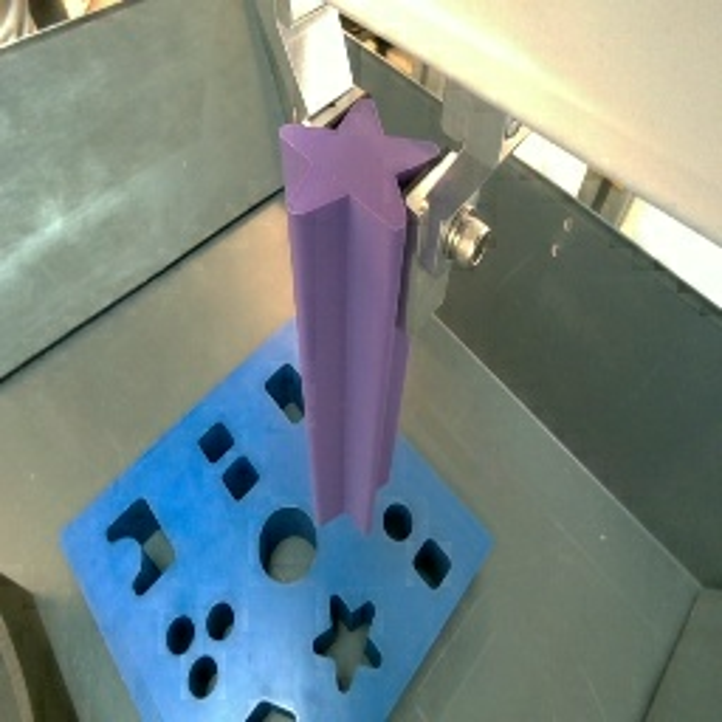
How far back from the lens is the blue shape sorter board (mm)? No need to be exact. Approximately 302 millimetres
